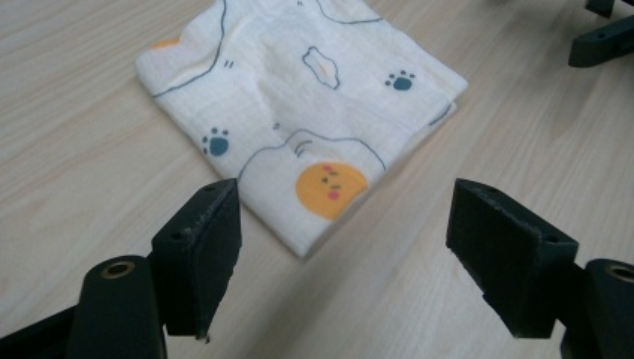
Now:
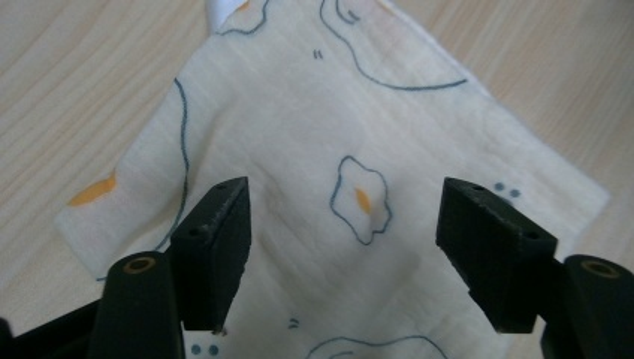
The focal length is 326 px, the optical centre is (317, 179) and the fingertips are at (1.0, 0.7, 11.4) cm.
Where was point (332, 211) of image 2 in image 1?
[303, 61]
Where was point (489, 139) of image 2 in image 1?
[396, 47]
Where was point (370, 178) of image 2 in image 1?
[327, 63]
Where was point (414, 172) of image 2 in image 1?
[354, 64]
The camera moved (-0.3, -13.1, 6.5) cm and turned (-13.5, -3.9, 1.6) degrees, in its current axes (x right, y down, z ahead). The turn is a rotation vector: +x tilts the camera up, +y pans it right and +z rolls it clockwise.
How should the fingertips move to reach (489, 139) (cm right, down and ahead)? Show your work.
Match in image 1: (396, 47)
Lens distortion: small
Corrected for the turn = (396, 47) rotated by (13.5, 3.9, -1.6) degrees = (428, -61)
Parallax in y = -61 − 139 = -200 px
Pixels from centre = -61 − 179 = -240 px
Depth = (focal length × move down − pixels from centre × move ahead) / parallax = (326 × (-13.1) − (-240) × 6.5) / (-200) = (-4270.6 − (-1560)) / (-200) = -2710.6 / (-200) = 13.6 cm
Right of the camera = (x − centre x) × depth / focal length = (489 − 317) × 13.6 / 326 = 7.2 cm
Down from the camera = (y − centre y) × depth / focal length = (139 − 179) × 13.6 / 326 = -1.7 cm
Offset = (right, down, depth) − fingertips = (7.2, -1.7, 13.6) − (1.0, 0.7, 11.4) = (6.2, -2.4, 2.2) cm
Between the fingers? no
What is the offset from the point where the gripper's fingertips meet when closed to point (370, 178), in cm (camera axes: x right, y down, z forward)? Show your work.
Match in image 1: (327, 63)
Lens distortion: small
Corrected for the turn = (327, 63) rotated by (13.5, 3.9, -1.6) degrees = (347, -35)
Parallax in y = -35 − 178 = -213 px
Pixels from centre = -35 − 179 = -214 px
Depth = (focal length × move down − pixels from centre × move ahead) / parallax = (326 × (-13.1) − (-214) × 6.5) / (-213) = (-4270.6 − (-1391)) / (-213) = -2879.6 / (-213) = 13.5 cm
Right of the camera = (x − centre x) × depth / focal length = (370 − 317) × 13.5 / 326 = 2.2 cm
Down from the camera = (y − centre y) × depth / focal length = (178 − 179) × 13.5 / 326 = 0.0 cm
Offset = (right, down, depth) − fingertips = (2.2, 0.0, 13.5) − (1.0, 0.7, 11.4) = (1.2, -0.7, 2.1) cm
Between the fingers? no
